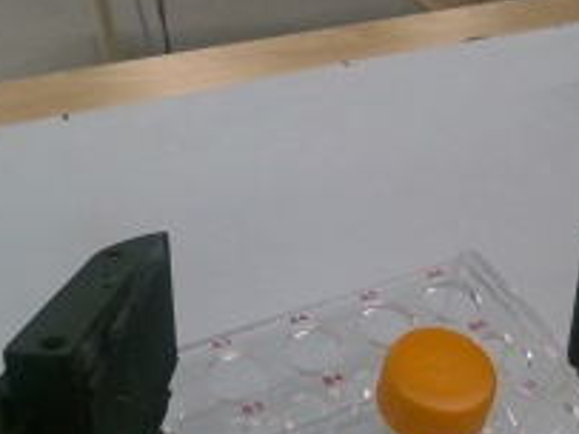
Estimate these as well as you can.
Question: Okay, pixel (206, 221) versus pixel (477, 429): which one's closer to the camera?
Answer: pixel (477, 429)

Question: Quick one: pixel (569, 187) or pixel (38, 304), which is farther out from the camera?
Answer: pixel (569, 187)

Question: What's the depth of pixel (101, 318) in this frame?
Answer: 2.9 inches

Question: In this picture, how far from the camera is pixel (286, 289)?
Answer: 11.4 inches

Question: What's the camera's distance to pixel (531, 64)?
Answer: 18.4 inches

